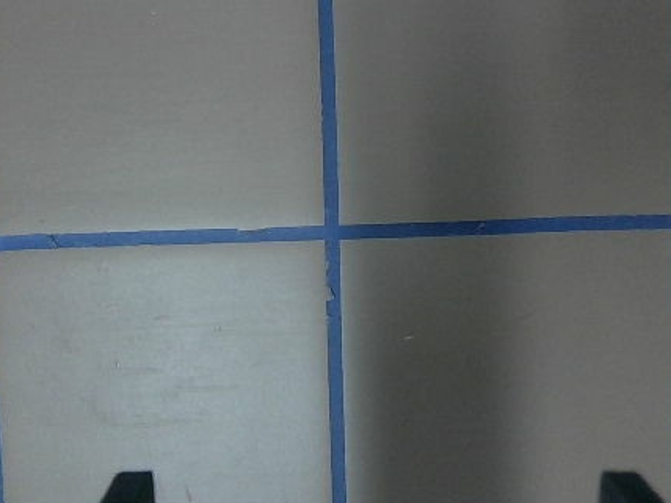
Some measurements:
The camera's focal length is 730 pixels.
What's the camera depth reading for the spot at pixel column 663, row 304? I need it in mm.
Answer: 502 millimetres
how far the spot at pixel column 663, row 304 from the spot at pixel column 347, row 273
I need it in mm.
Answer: 217 millimetres
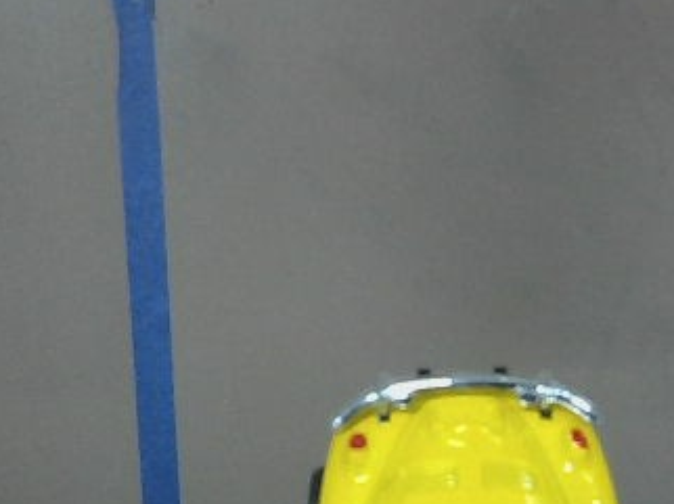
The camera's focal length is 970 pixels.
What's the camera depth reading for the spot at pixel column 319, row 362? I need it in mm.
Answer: 257 millimetres
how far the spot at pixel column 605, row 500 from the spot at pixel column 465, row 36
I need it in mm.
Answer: 141 millimetres
